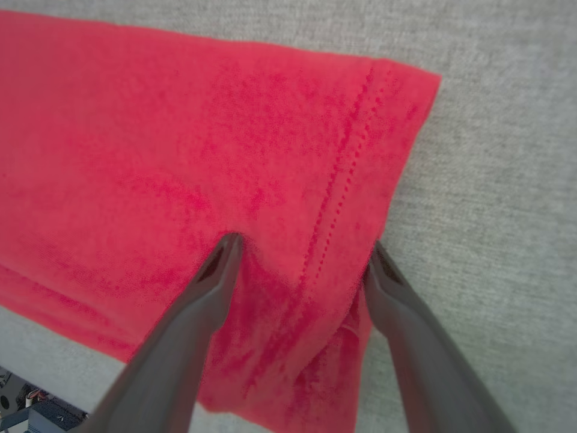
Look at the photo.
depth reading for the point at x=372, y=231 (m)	0.090
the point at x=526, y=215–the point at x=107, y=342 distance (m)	0.174
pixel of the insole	Not found.
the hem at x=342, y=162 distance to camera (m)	0.089
